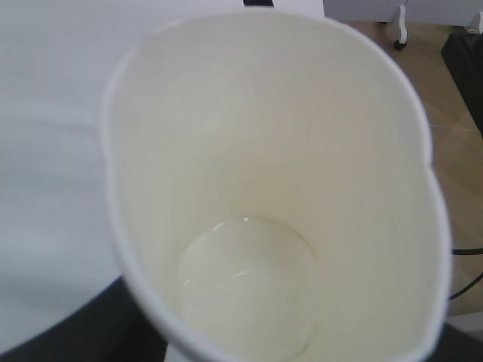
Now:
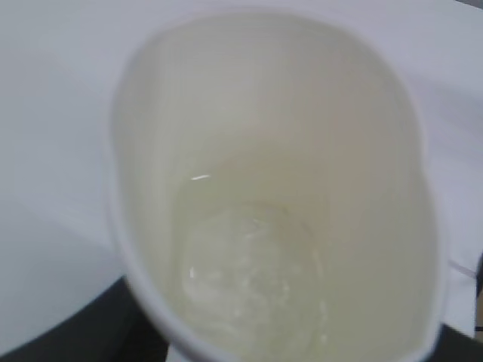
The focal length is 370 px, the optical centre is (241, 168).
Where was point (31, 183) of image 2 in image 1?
out of view
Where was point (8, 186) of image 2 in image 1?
out of view
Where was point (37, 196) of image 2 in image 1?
out of view
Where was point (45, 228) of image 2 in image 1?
out of view
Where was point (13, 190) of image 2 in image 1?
out of view
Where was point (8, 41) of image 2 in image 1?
out of view
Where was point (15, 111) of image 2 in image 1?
out of view
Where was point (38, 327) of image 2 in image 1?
out of view
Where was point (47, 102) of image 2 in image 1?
out of view
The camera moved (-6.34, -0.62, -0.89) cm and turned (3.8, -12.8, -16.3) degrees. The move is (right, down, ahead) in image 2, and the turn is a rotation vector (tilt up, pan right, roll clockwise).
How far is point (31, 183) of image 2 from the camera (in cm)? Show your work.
Same point in image 1: out of view, so can't triangulate
Depth ~ 26.9 cm
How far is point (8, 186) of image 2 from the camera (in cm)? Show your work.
Same point in image 1: out of view, so can't triangulate
Depth ~ 26.6 cm
